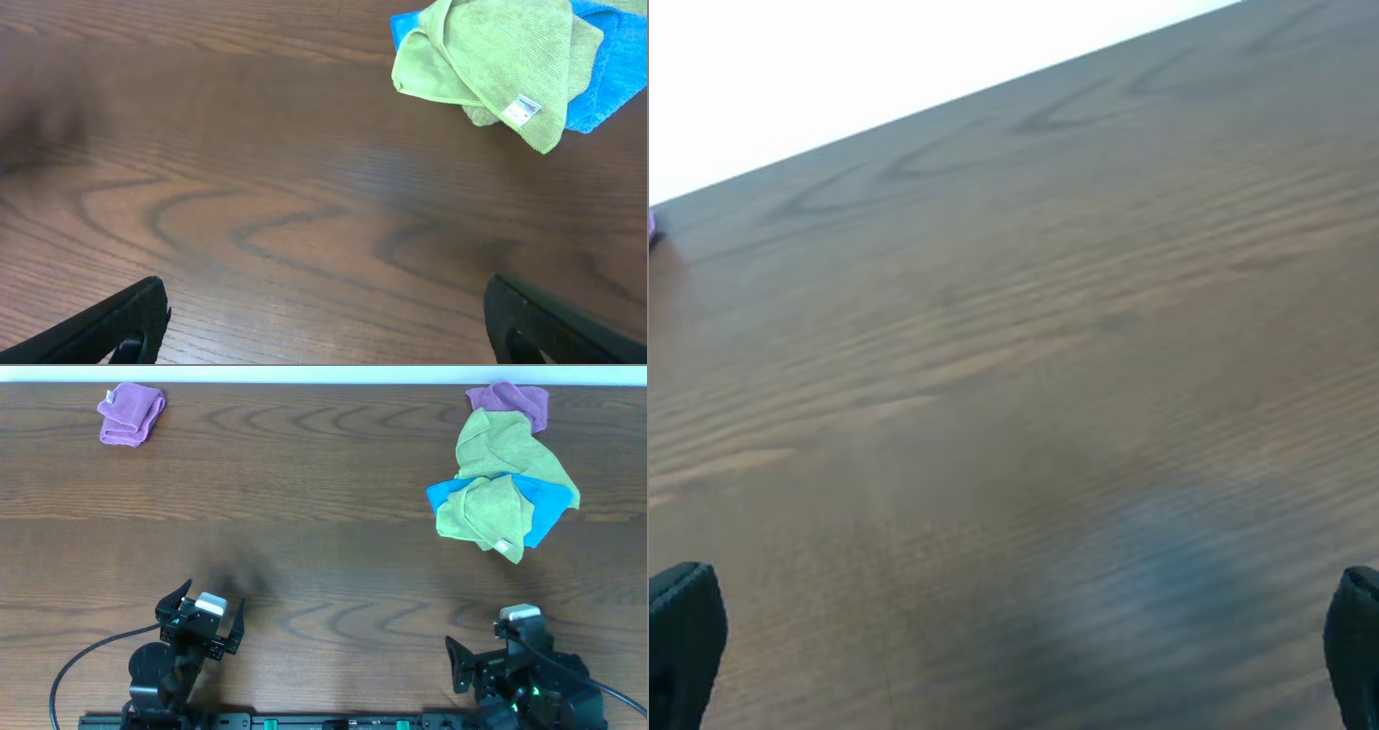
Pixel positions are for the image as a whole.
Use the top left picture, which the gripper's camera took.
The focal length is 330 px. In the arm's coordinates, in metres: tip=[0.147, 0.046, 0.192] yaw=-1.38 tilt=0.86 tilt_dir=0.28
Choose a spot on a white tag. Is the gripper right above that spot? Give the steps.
White tag: pixel (522, 107)
Spot straight below the gripper: (345, 321)
Gap right in the image ≈ 0.169 m
Gap up in the image ≈ 0.179 m
Image right, in the arm's axes = (cos(yaw), sin(yaw)) = (cos(-1.38), sin(-1.38)) = (0.190, -0.982)
Image up, in the arm's axes = (-sin(yaw), cos(yaw)) = (0.982, 0.190)
Move = gap right × image right + gap up × image up = 0.169 × (0.190, -0.982) + 0.179 × (0.982, 0.190) = (0.208, -0.132) m
Target = tip + move = (0.147, 0.046) + (0.208, -0.132) = (0.355, -0.086) m
Length of the move = √(0.208² + (-0.132)²) = 0.246 m
Lined up (within 0.02 m)? 0.246 ≥ 0.02, so no
